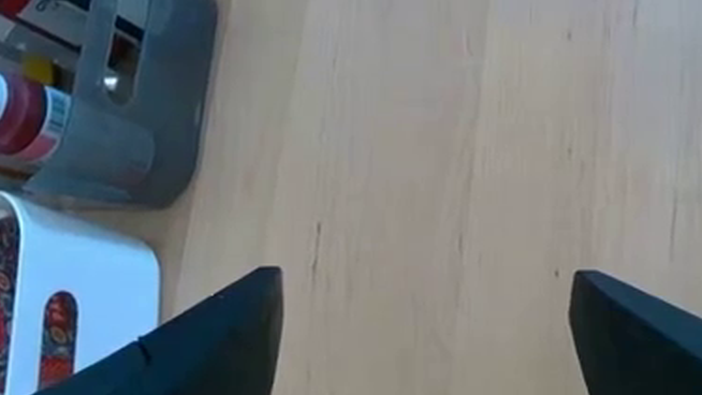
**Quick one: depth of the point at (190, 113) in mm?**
301 millimeters

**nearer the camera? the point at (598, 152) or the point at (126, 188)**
the point at (598, 152)

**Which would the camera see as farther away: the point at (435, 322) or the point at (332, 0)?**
the point at (332, 0)

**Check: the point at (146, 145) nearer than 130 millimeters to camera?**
no

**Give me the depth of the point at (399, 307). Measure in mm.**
246 millimeters

